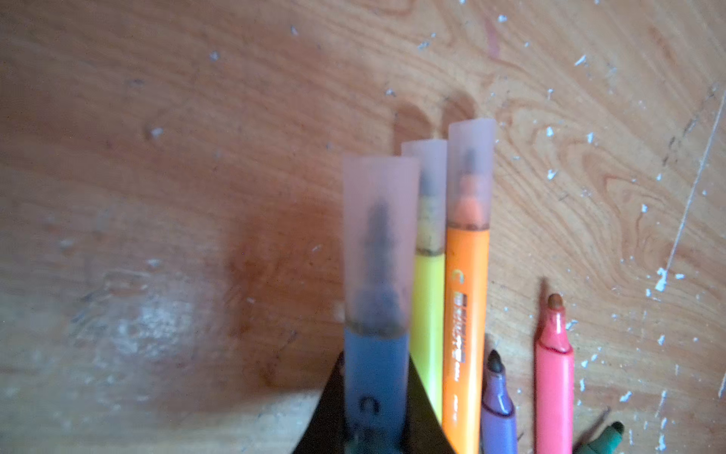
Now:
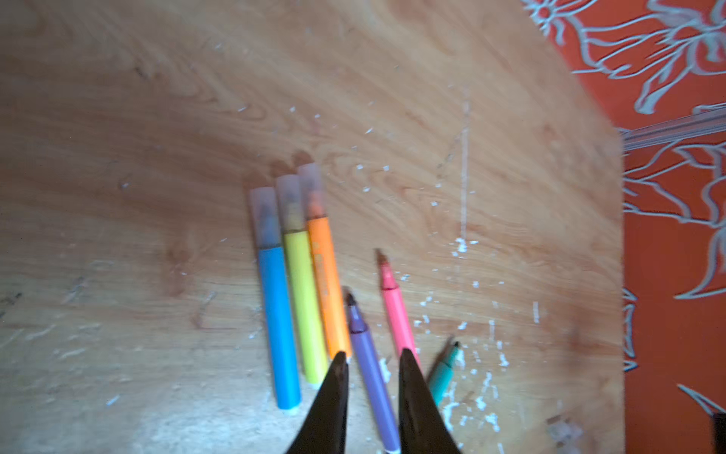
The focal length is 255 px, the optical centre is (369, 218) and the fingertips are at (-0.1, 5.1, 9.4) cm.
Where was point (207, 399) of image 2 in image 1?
out of view
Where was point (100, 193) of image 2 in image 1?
[114, 146]
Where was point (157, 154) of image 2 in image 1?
[214, 73]
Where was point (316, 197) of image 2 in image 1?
[476, 189]
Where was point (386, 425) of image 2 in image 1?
out of view
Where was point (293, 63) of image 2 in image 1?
out of view
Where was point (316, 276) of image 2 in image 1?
[448, 325]
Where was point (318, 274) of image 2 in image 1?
[451, 321]
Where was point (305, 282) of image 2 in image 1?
[432, 335]
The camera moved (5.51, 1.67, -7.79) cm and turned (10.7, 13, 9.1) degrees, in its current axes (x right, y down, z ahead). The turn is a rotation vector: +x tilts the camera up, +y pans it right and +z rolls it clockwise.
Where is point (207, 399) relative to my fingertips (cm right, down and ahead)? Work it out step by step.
In image 1: out of view, so can't triangulate
Estimated depth ≈ 14.6 cm
Right of the camera ≈ -9.3 cm
Down from the camera ≈ 9.7 cm
Offset = (right, down, depth) - fingertips = (-9.3, 9.7, 14.6) - (-0.1, 5.1, 9.4) = (-9.2, 4.6, 5.2) cm
Between the fingers? no
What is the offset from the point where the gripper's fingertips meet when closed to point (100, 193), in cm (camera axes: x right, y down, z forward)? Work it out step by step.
In image 1: (114, 146)
Lens distortion: small
Without the rotation = (114, 146) rotated by (-10.7, -13, -9.1) degrees = (-37, 239)
Shift in x = -37 - 100 = -137 px
Pixels from centre = -37 - 369 = -406 px
Depth = (focal length × move right - pixels from centre × move ahead) / shift = (255 × 5.51 - (-406) × (-7.79)) / (-137) = (1405.05 - 3162.74) / (-137) = -1757.69 / (-137) = 12.8 cm
Right of the camera ≈ -13.5 cm
Down from the camera ≈ -1.1 cm
Offset = (right, down, depth) - fingertips = (-13.5, -1.1, 12.8) - (-0.1, 5.1, 9.4) = (-13.4, -6.2, 3.4) cm
Between the fingers? no
